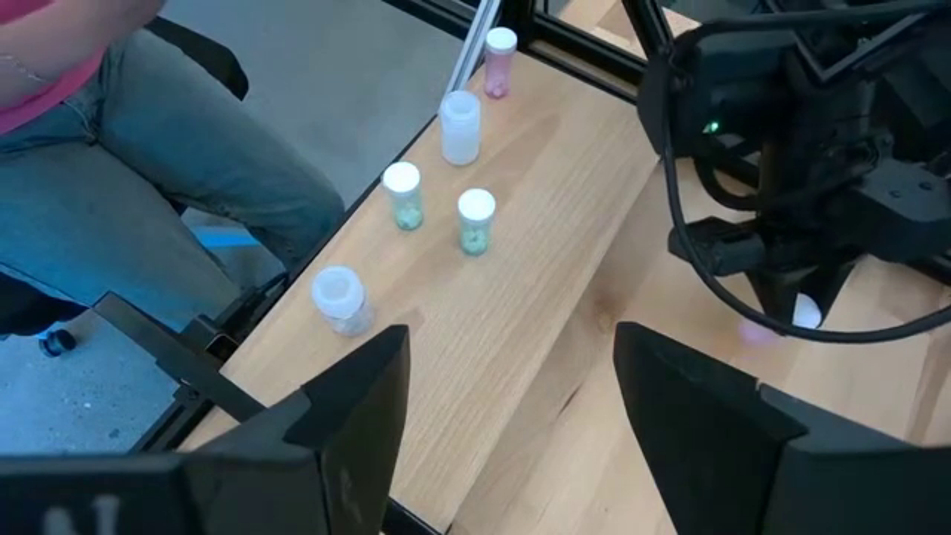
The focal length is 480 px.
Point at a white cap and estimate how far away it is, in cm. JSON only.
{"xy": [338, 292], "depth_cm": 30.9}
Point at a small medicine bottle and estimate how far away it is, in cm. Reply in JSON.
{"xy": [401, 176], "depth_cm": 34.8}
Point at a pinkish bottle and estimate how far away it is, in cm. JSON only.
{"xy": [500, 39], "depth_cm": 41.1}
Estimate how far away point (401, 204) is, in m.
0.361
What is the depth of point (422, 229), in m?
0.401
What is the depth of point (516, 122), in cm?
45.1
